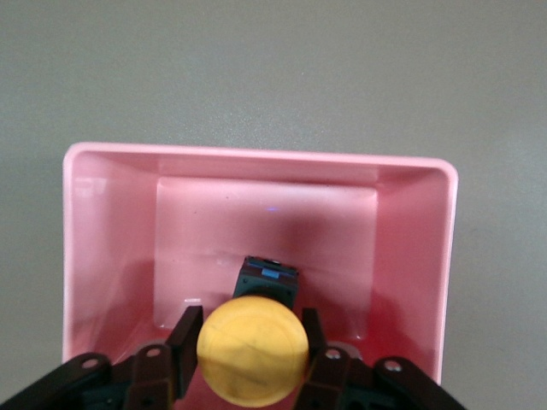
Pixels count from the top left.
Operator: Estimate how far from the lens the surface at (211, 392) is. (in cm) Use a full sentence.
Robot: Seen from the camera, the surface at (211, 392) lies at a depth of 14.9 cm.
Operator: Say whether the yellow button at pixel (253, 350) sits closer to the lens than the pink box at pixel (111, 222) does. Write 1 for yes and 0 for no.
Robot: 1
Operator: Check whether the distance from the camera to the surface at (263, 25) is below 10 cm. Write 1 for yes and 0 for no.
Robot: 0
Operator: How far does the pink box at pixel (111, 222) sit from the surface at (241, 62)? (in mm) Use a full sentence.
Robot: Taking depth into account, the surface at (241, 62) and the pink box at pixel (111, 222) are 111 mm apart.
